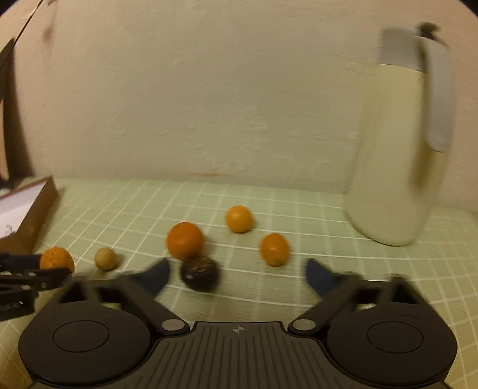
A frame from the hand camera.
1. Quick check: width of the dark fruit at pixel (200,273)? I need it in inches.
About 1.4 inches.
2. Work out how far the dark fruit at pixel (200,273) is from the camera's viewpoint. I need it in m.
About 0.199 metres.
